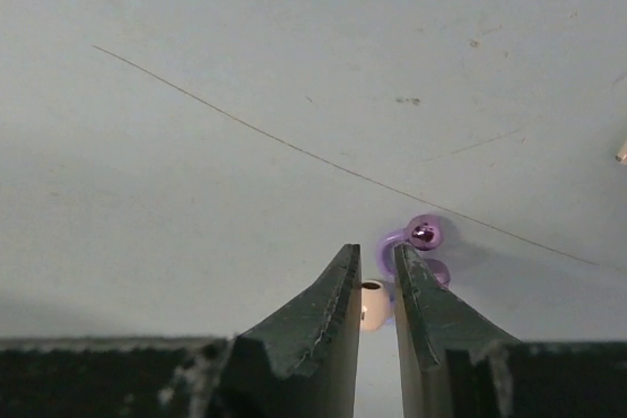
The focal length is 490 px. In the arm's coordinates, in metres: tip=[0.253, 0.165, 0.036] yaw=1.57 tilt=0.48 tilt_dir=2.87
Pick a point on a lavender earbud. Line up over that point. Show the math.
Lavender earbud: at (421, 234)
Where the gripper would land: (367, 218)
Offset right in the image ~ 0.019 m
Offset up in the image ~ -0.006 m
Image right, in the arm's axes = (cos(yaw), sin(yaw)) = (cos(1.57), sin(1.57)) = (0.001, 1.000)
Image up, in the arm's axes = (-sin(yaw), cos(yaw)) = (-1.000, 0.001)
Move = offset right * image right + offset up * image up = 0.019 * (0.001, 1.000) + (-0.006) * (-1.000, 0.001) = (0.006, 0.019) m
New position = tip + move = (0.253, 0.165) + (0.006, 0.019) = (0.259, 0.184) m
Distance to move = sqrt(0.006**2 + 0.019**2) = 0.01992 m
Lined up already (within 0.02 m)? 0.01992 < 0.02, so yes
